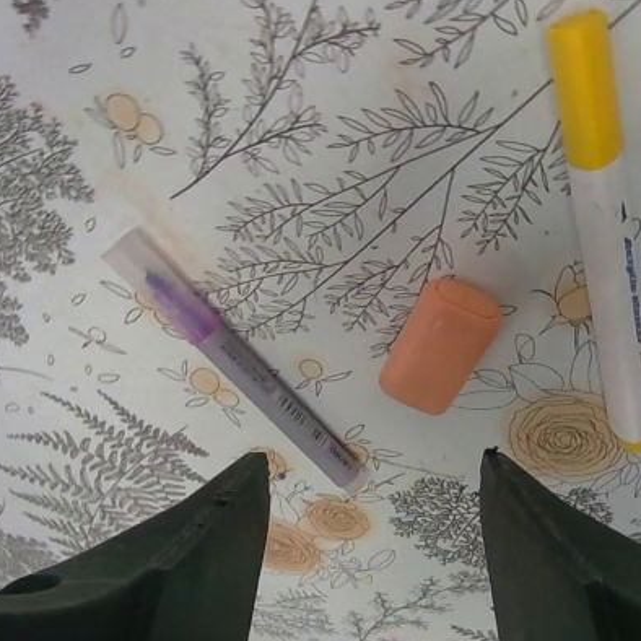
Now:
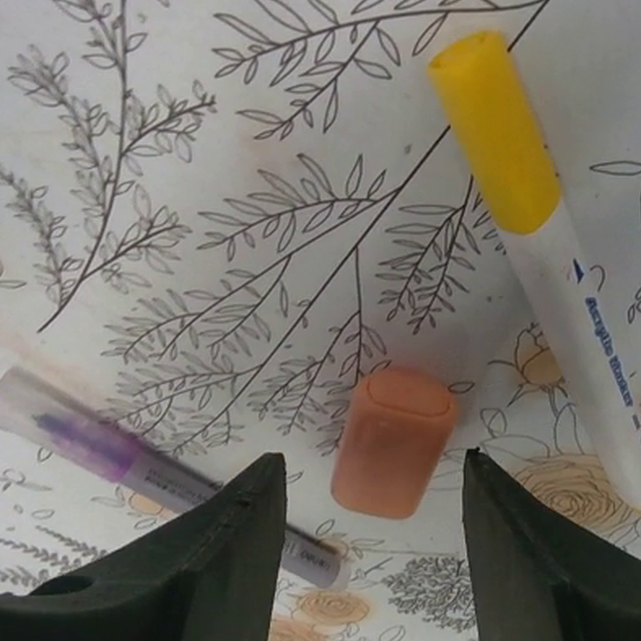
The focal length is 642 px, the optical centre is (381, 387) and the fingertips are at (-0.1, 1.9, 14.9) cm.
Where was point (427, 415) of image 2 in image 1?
[480, 315]
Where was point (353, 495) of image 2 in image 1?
[399, 386]
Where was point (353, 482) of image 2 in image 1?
[405, 370]
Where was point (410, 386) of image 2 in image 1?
[470, 292]
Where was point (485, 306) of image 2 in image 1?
[542, 239]
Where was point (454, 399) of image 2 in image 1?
[500, 315]
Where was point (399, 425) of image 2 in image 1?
[455, 320]
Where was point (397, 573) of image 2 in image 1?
[404, 491]
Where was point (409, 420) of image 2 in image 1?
[465, 316]
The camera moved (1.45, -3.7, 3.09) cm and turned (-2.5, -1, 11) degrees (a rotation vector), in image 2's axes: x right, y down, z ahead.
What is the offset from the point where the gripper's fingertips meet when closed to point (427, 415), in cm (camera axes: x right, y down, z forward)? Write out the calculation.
Match in image 1: (480, 315)
Lens distortion: small
Corrected for the turn = (480, 315) rotated by (2.5, 1, -11) degrees = (474, 268)
Parallax in y = 268 - 415 = -147 px
Pixels from centre = 268 - 387 = -119 px
Depth = (focal length * move down - pixels from centre * move ahead) / parallax = (642 * (-3.7) - (-119) * 3.09) / (-147) = (-2375.4 - (-367.71)) / (-147) = -2007.69 / (-147) = 13.7 cm
Right of the camera = (x - centre x) * depth / focal length = (427 - 381) * 13.7 / 642 = 1.0 cm
Down from the camera = (y - centre y) * depth / focal length = (415 - 387) * 13.7 / 642 = 0.6 cm
From the fingertips = (right, down, depth) - fingertips = (1.0, 0.6, 13.7) - (-0.1, 1.9, 14.9) = (1.1, -1.3, -1.2) cm
Between the fingers? maybe
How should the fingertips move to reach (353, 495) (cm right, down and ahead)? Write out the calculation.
Match in image 1: (399, 386)
Lens distortion: small
Corrected for the turn = (399, 386) rotated by (2.5, 1, -11) degrees = (407, 354)
Parallax in y = 354 - 495 = -141 px
Pixels from centre = 354 - 387 = -33 px
Depth = (focal length * move down - pixels from centre * move ahead) / parallax = (642 * (-3.7) - (-33) * 3.09) / (-141) = (-2375.4 - (-101.97)) / (-141) = -2273.43 / (-141) = 16.1 cm
Right of the camera = (x - centre x) * depth / focal length = (353 - 381) * 16.1 / 642 = -0.7 cm
Down from the camera = (y - centre y) * depth / focal length = (495 - 387) * 16.1 / 642 = 2.7 cm
From the fingertips = (right, down, depth) - fingertips = (-0.7, 2.7, 16.1) - (-0.1, 1.9, 14.9) = (-0.6, 0.8, 1.2) cm
Between the fingers? maybe
